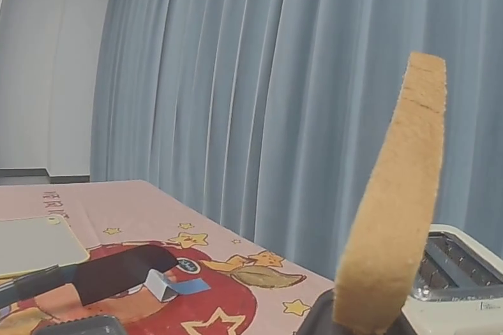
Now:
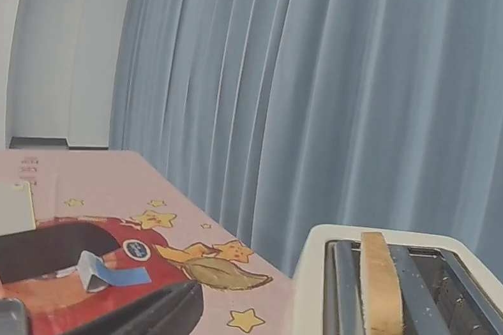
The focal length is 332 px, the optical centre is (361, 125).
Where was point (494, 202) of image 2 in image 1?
[474, 201]
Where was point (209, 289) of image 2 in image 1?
[259, 289]
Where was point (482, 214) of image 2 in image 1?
[463, 214]
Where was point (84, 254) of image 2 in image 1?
[151, 272]
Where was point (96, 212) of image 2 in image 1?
[137, 238]
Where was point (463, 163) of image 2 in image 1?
[445, 170]
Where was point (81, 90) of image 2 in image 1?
[60, 119]
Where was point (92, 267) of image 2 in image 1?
[163, 281]
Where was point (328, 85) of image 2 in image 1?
[319, 108]
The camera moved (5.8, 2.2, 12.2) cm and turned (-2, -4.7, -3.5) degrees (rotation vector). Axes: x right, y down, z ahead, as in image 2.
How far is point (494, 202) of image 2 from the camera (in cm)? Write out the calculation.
Same point in image 1: (474, 201)
Lens distortion: too large to triangulate
Estimated depth ≈ 71.3 cm
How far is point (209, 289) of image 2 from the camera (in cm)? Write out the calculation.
Same point in image 1: (259, 289)
Lens distortion: too large to triangulate
Estimated depth ≈ 36.8 cm
